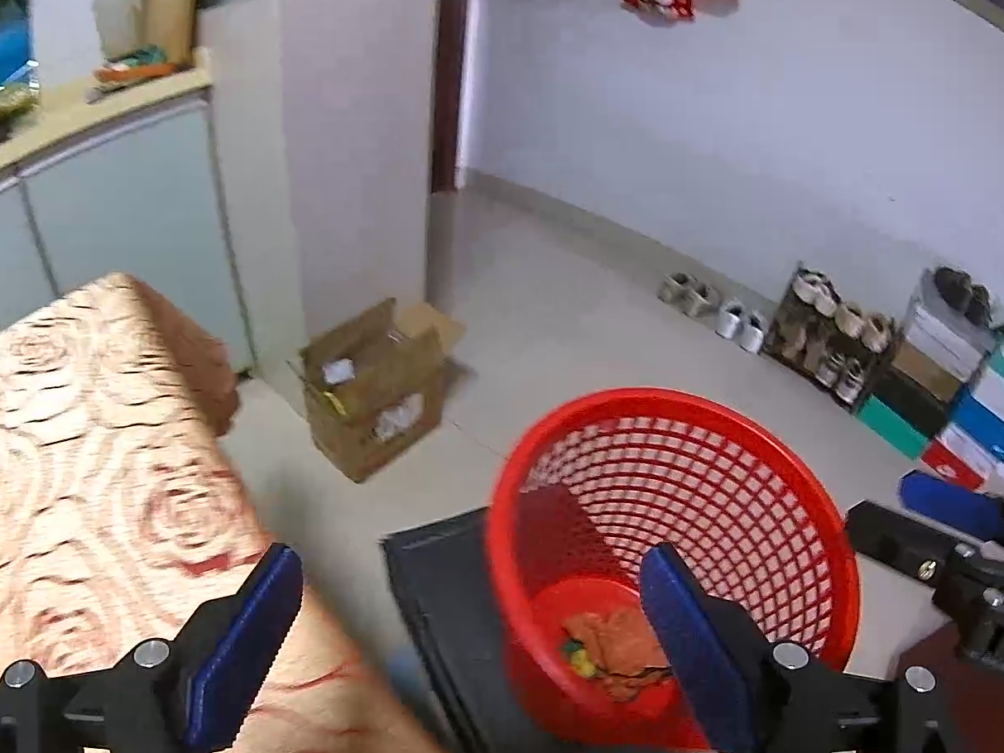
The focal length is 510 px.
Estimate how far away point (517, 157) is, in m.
1.990
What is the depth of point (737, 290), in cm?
162.5
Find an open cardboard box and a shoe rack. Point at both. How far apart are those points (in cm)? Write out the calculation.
Open cardboard box: pixel (377, 384), depth ≈ 94.1 cm
Shoe rack: pixel (833, 342), depth ≈ 127.7 cm
Offset across the image ≈ 131.4 cm
Depth offset = 127.7 - 94.1 = 33.6 cm
Total distance = √(offset across the image² + depth offset²) = √(131.4² + 33.6²) = 135.6 cm
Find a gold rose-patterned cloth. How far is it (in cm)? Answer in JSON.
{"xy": [55, 450], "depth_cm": 21.7}
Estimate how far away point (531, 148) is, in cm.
191.5
